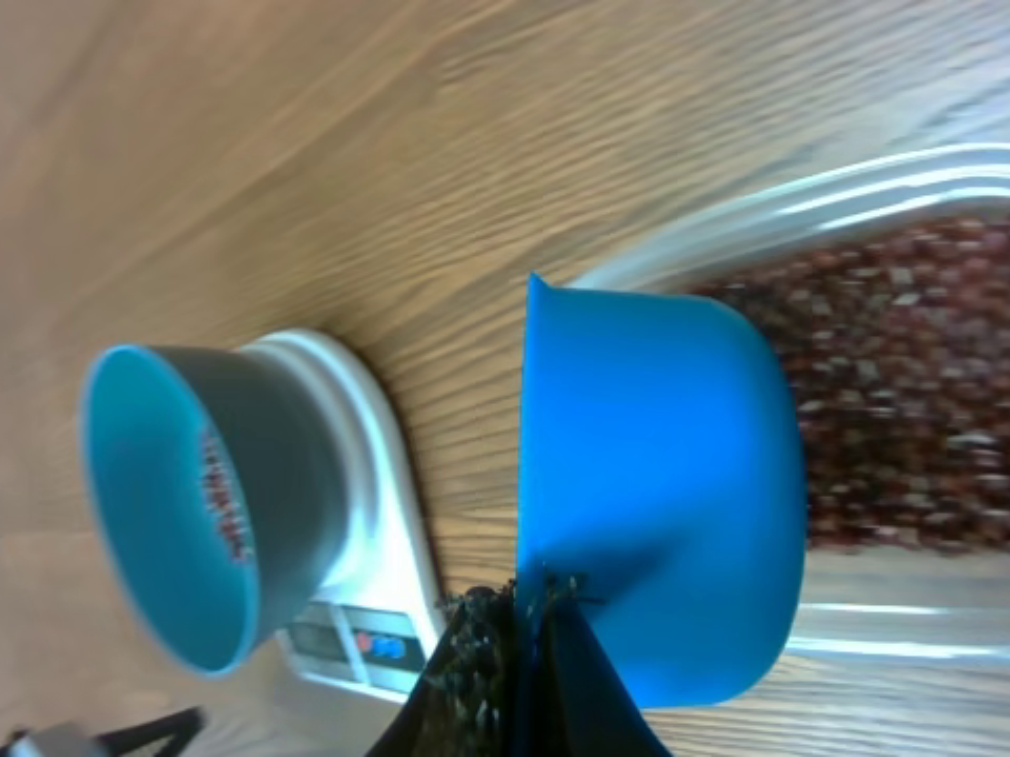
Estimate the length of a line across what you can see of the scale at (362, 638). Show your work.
Physical size: about 21.7 cm
Edges: (325, 334), (369, 695)
Apparent size = sqrt((369 - 325)^2 + (695 - 334)^2) = 364 px
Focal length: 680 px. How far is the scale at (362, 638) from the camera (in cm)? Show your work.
Distance = focal length * physical size / apparent size = 680 * 21.7 / 364 = 40.5 cm
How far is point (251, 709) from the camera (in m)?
0.531
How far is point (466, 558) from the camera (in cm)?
35.9
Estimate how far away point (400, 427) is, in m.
0.371
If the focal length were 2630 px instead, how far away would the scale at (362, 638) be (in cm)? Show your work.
Distance = focal length * physical size / apparent size = 2630 * 21.7 / 364 = 156.8 cm
